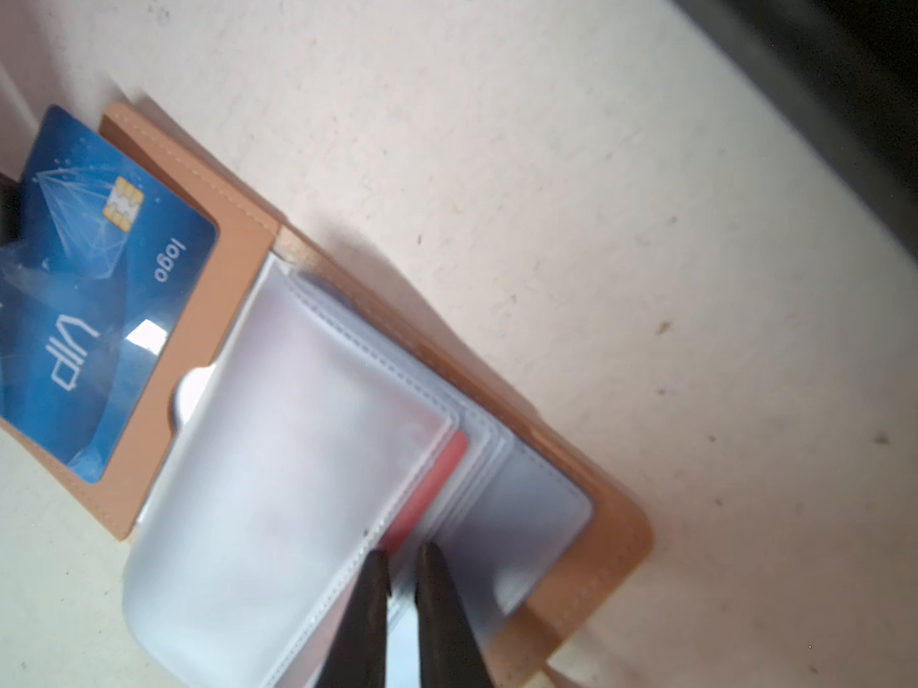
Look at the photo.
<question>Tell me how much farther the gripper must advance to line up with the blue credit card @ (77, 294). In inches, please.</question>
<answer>Around 1.9 in.</answer>
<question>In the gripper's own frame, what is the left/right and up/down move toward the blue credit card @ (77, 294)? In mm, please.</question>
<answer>Left: 87 mm, up: 42 mm.</answer>
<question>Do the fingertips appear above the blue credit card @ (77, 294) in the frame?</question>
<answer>No.</answer>
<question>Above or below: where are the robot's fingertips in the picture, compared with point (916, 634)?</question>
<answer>Above.</answer>
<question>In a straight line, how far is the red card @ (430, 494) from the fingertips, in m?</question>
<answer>Around 0.017 m.</answer>
